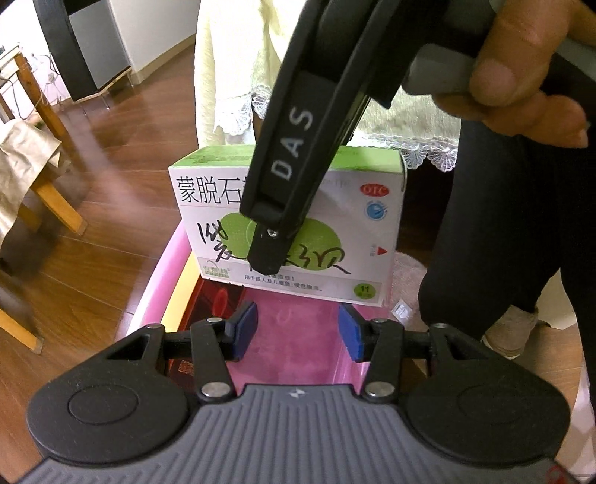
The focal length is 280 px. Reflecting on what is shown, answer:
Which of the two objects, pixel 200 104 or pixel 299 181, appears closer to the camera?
pixel 299 181

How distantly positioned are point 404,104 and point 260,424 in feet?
1.311

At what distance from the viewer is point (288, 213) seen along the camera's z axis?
0.093 meters

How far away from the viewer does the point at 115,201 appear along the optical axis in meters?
0.725

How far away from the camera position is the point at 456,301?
0.358 metres

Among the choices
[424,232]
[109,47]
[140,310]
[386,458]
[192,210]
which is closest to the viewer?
[386,458]

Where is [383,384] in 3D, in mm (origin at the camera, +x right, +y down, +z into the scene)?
(20, 36, 61)

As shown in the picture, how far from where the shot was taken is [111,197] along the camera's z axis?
741mm

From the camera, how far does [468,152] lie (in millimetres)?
256

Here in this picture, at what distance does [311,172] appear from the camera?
81 millimetres

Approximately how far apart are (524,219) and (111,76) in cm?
181.5

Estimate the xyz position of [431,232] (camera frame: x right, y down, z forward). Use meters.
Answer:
(0.301, -0.021, 0.595)

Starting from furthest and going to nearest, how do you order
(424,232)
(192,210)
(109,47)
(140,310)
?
(109,47)
(424,232)
(140,310)
(192,210)

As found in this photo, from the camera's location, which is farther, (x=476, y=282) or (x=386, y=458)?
(x=476, y=282)

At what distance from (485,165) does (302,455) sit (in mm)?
303

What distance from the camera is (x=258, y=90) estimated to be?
37.9cm

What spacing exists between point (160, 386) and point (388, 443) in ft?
0.177

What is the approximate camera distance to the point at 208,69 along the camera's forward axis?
0.341m

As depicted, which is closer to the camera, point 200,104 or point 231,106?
point 231,106

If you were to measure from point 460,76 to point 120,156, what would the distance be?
1.119m

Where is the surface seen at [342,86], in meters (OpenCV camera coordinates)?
(0.010, -0.039, 0.061)

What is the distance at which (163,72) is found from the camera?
1.329 m

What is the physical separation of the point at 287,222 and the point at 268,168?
0.067 feet
